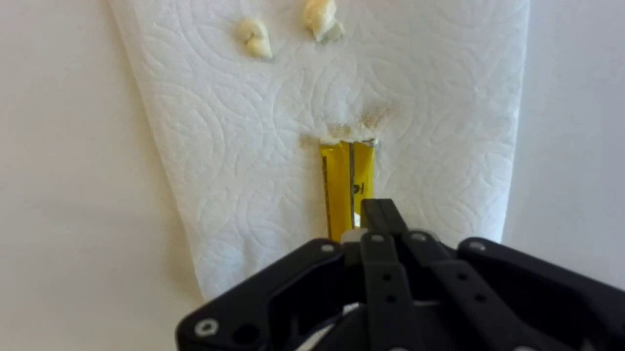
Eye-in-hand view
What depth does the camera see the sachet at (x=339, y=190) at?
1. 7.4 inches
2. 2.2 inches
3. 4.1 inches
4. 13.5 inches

1

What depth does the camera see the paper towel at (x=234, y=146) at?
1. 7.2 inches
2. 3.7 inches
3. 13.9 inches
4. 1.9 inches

1

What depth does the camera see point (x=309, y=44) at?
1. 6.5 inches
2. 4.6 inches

1

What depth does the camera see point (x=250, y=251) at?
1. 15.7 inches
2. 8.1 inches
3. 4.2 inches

2

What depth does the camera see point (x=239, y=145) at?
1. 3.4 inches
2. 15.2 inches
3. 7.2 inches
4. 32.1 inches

3

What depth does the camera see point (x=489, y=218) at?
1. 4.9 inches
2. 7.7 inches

2

